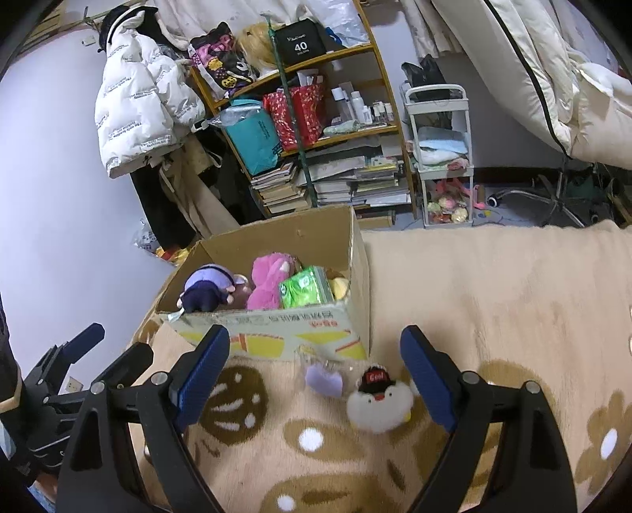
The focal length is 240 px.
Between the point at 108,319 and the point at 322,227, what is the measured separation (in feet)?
4.13

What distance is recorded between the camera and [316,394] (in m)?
0.24

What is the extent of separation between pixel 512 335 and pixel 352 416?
193 mm

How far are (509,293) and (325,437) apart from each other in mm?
271

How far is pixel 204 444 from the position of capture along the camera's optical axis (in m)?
0.23

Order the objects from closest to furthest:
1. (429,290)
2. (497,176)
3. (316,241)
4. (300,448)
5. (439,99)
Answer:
(300,448) < (429,290) < (316,241) < (439,99) < (497,176)

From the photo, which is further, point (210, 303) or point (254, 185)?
point (254, 185)

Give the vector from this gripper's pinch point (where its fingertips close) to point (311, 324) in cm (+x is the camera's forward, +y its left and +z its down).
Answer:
(7.7, 0.4, 1.7)

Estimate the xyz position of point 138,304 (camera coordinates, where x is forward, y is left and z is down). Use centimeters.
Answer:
(106.4, 96.3, 23.2)

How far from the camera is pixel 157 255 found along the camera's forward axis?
1.05 m

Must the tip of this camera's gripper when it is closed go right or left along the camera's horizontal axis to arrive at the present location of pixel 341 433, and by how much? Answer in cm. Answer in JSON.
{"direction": "right", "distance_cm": 2.6}

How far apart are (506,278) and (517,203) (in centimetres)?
92.9

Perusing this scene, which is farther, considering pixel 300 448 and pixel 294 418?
pixel 294 418

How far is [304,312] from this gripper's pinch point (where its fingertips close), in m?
0.07

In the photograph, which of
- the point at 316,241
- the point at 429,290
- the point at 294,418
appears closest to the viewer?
the point at 294,418

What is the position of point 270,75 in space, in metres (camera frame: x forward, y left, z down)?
(0.699, 0.165, -0.694)

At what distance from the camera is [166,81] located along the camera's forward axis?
1.952ft

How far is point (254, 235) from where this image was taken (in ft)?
1.09

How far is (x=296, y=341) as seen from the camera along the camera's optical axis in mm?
236

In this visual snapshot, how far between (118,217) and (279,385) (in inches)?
48.73

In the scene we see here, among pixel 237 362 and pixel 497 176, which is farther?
pixel 497 176

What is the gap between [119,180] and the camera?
0.92 meters

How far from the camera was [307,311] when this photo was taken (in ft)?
0.63

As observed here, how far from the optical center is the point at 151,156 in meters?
0.72

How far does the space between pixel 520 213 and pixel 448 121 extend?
510 millimetres

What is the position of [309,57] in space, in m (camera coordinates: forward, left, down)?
(0.632, 0.022, -0.719)

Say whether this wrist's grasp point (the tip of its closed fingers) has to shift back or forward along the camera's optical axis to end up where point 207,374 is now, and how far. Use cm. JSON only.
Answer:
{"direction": "back", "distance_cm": 4.6}
